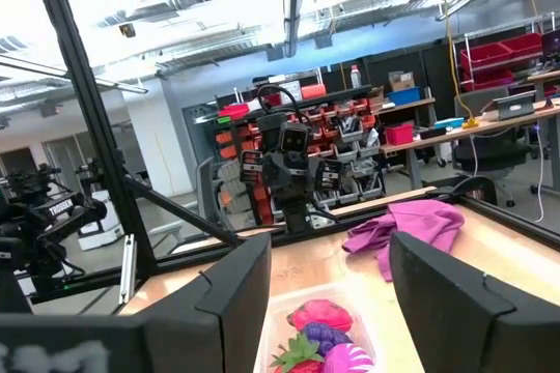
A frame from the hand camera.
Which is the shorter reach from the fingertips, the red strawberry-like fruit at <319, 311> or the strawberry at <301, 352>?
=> the strawberry
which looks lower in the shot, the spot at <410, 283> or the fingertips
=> the spot at <410, 283>
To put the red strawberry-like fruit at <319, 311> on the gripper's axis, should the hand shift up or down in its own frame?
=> down
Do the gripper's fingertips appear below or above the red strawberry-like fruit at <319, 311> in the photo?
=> above
